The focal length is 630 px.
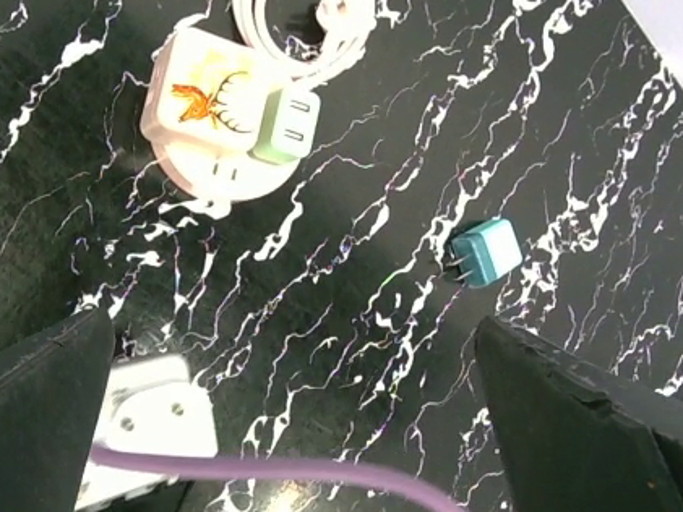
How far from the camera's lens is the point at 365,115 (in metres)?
0.480

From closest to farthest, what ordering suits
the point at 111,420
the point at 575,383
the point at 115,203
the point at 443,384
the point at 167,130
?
the point at 575,383
the point at 111,420
the point at 167,130
the point at 115,203
the point at 443,384

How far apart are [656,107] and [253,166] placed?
0.442 m

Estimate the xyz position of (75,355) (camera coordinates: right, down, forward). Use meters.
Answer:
(-0.053, 0.020, 0.124)

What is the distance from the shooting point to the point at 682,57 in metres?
0.633

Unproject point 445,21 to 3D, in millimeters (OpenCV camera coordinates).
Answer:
(83, -190, 515)

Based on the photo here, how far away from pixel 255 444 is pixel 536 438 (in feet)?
1.155

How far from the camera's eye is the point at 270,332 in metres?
0.445

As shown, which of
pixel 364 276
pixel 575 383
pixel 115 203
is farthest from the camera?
pixel 364 276

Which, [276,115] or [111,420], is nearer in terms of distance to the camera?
[111,420]

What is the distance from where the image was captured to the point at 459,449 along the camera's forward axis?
0.526 metres

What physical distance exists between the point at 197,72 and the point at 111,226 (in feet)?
0.402

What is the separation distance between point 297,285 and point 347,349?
0.209 ft

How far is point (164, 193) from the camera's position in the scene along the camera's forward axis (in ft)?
1.338

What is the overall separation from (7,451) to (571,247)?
55.6cm

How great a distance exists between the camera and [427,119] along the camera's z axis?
507mm

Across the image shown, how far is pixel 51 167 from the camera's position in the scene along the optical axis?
374 millimetres

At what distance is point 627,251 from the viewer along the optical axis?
24.40 inches

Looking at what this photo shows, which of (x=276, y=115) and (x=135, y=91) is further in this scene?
(x=135, y=91)

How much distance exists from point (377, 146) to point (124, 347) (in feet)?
0.773

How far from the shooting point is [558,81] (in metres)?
0.575

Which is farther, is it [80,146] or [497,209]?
[497,209]

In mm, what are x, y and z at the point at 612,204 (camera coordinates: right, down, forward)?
(254, -48, 609)
